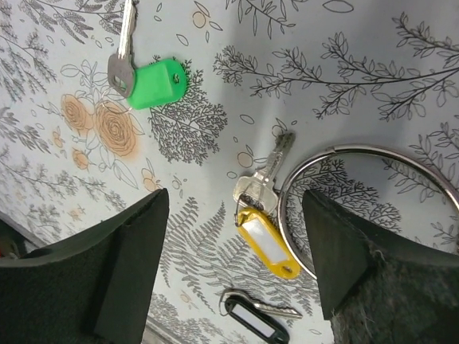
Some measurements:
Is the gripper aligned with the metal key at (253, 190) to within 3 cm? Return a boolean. true
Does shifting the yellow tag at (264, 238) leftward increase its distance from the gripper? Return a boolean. false
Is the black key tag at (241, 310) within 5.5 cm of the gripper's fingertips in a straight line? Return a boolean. false
